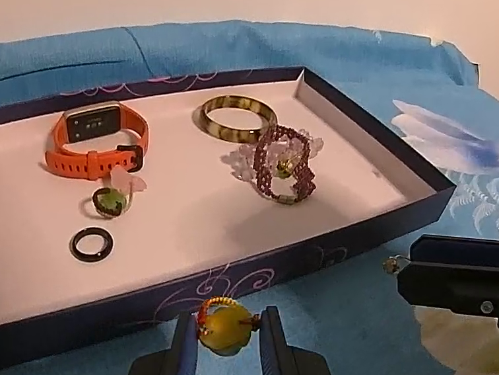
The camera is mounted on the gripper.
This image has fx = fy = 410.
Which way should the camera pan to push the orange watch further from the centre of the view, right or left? Right
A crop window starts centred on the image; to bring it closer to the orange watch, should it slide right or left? Left
